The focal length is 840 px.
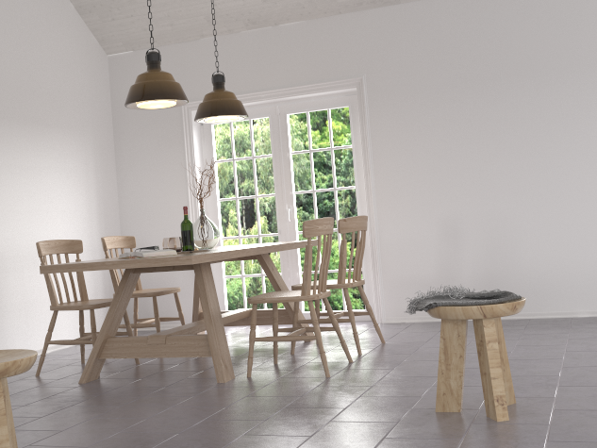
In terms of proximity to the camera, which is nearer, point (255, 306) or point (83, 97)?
point (255, 306)

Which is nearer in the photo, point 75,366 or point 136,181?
point 75,366

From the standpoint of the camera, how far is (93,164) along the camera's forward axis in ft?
24.7

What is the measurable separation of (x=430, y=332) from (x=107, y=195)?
3279mm

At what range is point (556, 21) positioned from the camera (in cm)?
656

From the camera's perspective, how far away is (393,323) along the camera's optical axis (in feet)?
23.1

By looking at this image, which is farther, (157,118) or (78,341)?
(157,118)

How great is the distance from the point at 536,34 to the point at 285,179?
2435 mm

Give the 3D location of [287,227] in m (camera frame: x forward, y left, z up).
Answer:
(7.53, 0.10, -0.03)

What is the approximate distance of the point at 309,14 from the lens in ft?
23.5

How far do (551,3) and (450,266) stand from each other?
2206 millimetres

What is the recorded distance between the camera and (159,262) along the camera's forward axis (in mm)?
4584

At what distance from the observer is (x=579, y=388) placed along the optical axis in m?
4.02

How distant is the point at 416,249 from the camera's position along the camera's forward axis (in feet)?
22.8

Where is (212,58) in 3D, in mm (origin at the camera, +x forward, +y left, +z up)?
(7528, 780, 1498)

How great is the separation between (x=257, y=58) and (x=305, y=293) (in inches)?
125

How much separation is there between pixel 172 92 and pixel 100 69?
287 cm

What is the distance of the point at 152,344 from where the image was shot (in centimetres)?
510

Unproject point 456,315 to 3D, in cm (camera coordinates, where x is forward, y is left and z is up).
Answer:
(352, -65, -38)

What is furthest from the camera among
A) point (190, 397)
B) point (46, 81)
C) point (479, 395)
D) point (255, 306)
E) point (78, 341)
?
point (46, 81)

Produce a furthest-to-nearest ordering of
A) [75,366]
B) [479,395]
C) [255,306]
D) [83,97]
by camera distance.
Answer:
[83,97] > [75,366] > [255,306] > [479,395]

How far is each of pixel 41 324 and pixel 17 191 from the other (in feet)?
3.56

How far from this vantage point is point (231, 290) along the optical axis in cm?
775
